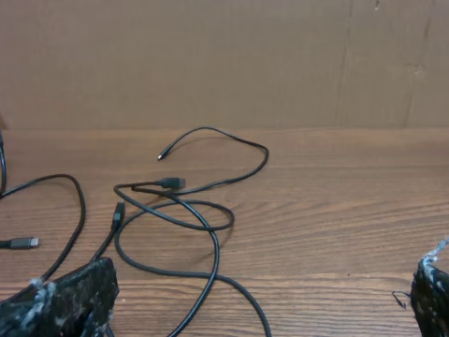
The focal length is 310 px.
Left of the end effector or right of it, where's the small connector at (21, 242)?
Left
What's the forward offset of the small connector at (21, 242) from the fingertips along the tool axis (inches)?
Approx. 7.3 in
